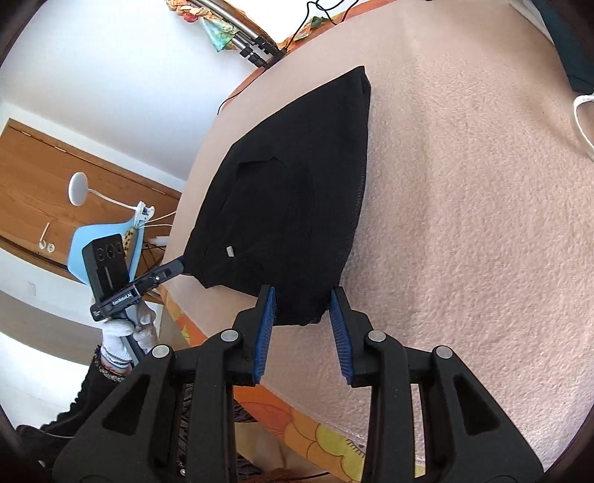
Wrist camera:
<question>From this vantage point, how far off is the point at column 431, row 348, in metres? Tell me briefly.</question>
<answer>Maybe 0.093 m.</answer>
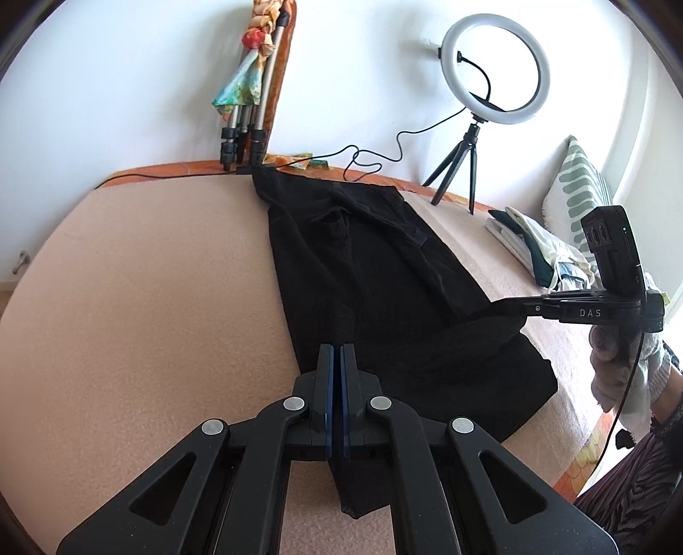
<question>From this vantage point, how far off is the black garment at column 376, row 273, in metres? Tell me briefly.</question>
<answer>Maybe 0.231 m.</answer>
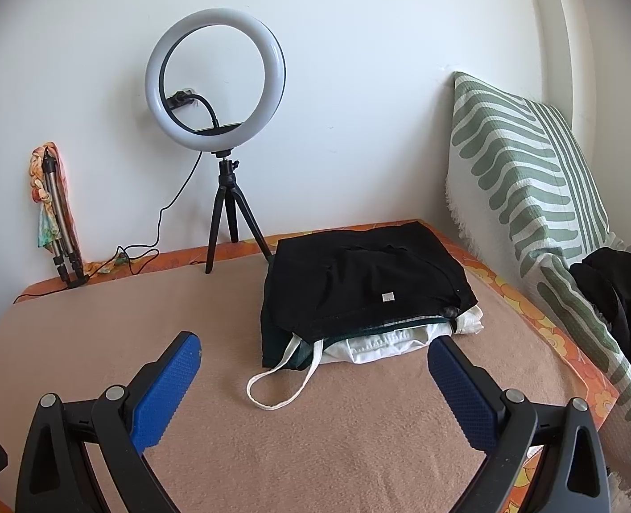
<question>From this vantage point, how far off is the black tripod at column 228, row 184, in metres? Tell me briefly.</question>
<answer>Maybe 0.461 m.</answer>
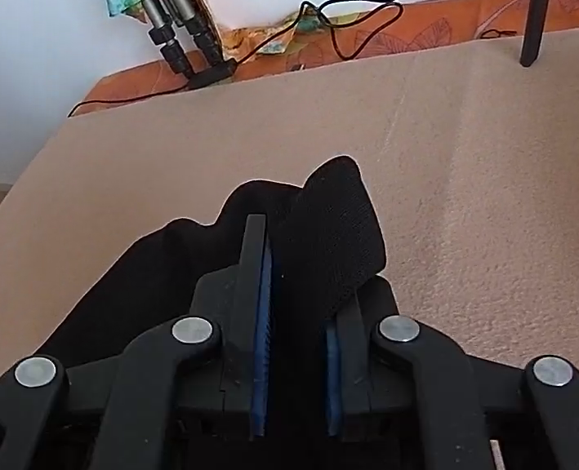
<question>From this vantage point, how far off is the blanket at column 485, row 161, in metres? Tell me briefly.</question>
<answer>Maybe 0.321 m.</answer>
